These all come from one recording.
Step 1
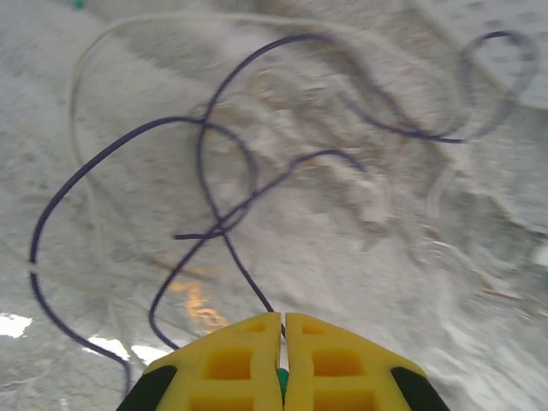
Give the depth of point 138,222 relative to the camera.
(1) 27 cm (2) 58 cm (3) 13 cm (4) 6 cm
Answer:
(3)
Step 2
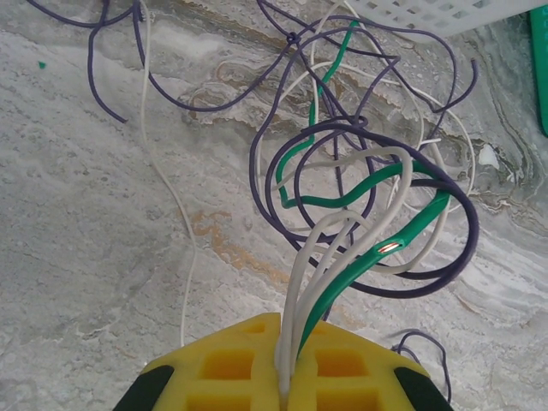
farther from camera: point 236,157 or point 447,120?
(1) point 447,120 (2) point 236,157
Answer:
(1)
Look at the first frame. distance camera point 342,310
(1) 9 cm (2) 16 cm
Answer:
(2)
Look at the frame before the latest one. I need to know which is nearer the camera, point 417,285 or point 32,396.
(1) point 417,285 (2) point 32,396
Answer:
(2)
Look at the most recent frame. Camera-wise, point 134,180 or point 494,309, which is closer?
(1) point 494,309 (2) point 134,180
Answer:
(2)
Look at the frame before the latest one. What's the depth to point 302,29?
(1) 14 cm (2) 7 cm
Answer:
(1)
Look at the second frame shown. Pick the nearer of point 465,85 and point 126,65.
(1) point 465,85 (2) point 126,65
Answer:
(2)
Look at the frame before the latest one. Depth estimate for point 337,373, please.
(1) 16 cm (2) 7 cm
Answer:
(2)
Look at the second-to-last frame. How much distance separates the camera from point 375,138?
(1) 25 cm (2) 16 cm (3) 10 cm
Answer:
(2)
